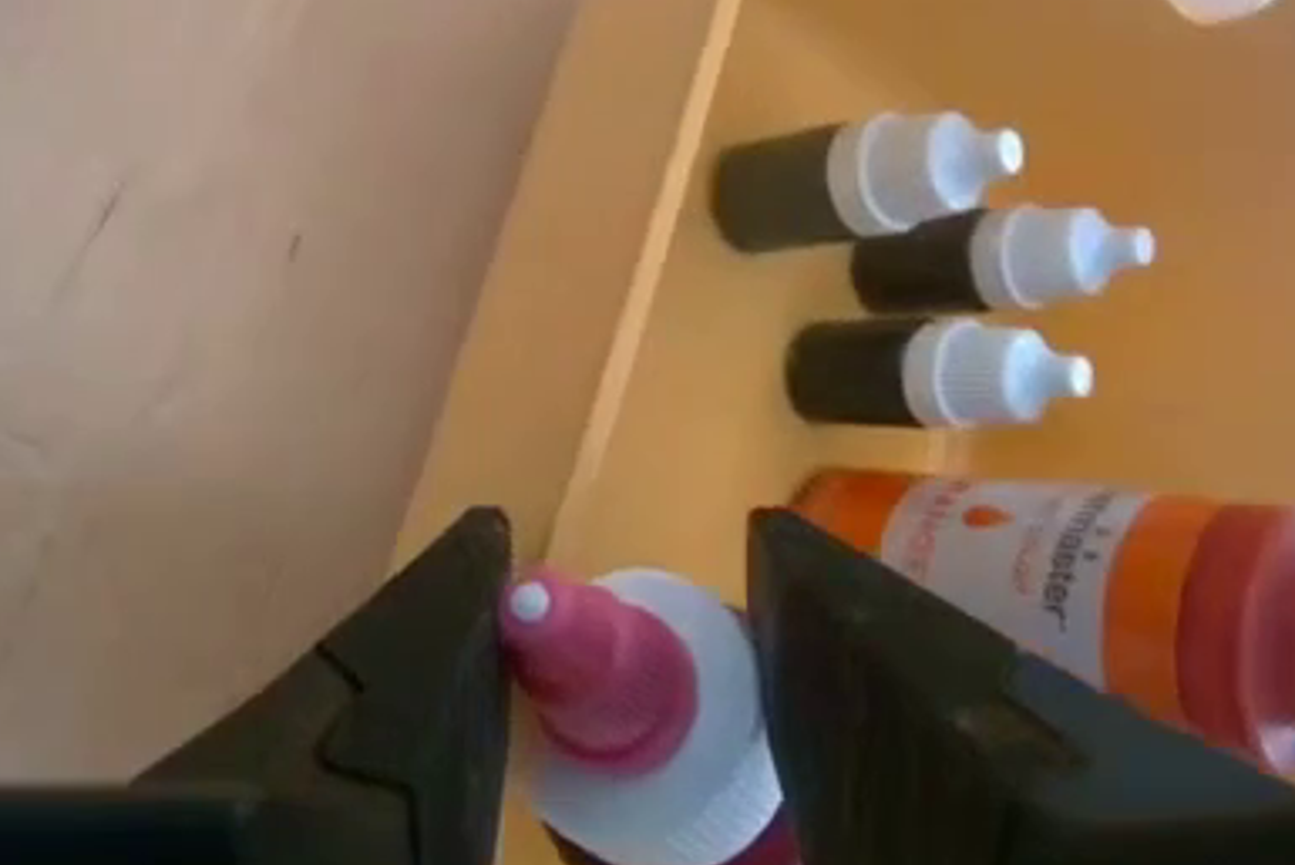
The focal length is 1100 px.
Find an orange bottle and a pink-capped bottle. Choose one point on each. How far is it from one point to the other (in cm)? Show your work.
Orange bottle: at (1293, 641), depth ≈ 12.9 cm
Pink-capped bottle: at (627, 647), depth ≈ 8.8 cm
Difference in the image plane ≈ 8.5 cm
Depth difference = 12.9 − 8.8 = 4.1 cm
Distance = √(difference in the image plane² + depth difference²) = √(8.5² + 4.1²) = 9.4 cm
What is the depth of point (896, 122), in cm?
15.7
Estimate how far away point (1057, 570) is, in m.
0.150
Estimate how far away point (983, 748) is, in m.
0.063
